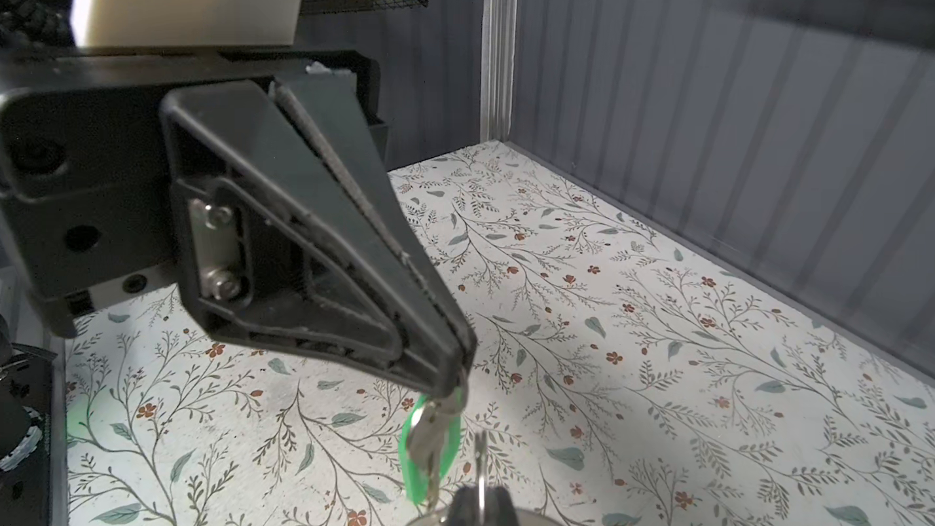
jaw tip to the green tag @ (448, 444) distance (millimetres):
23
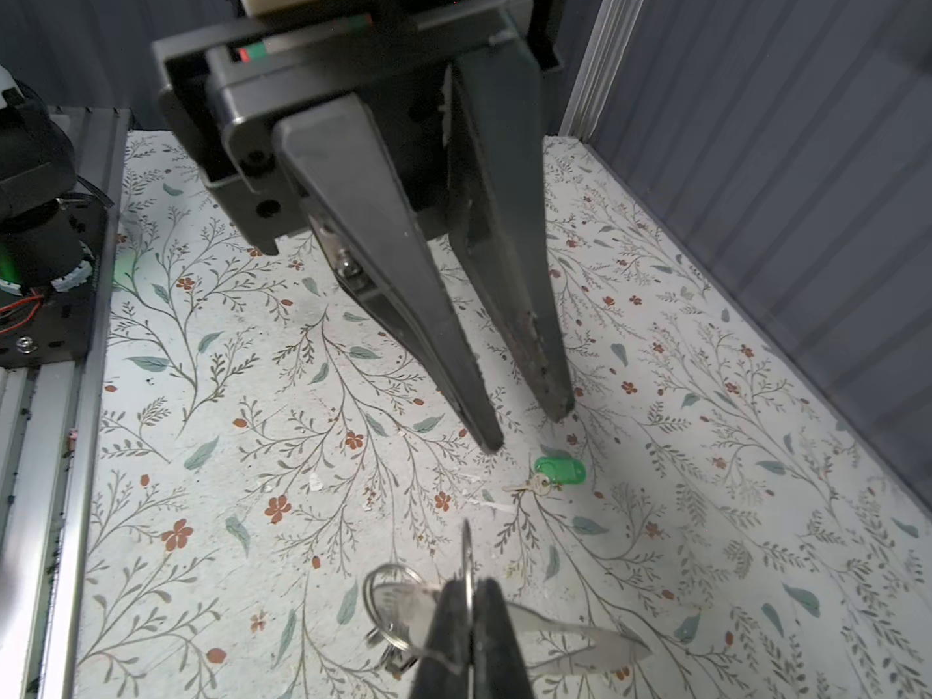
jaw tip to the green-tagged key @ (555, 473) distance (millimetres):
301
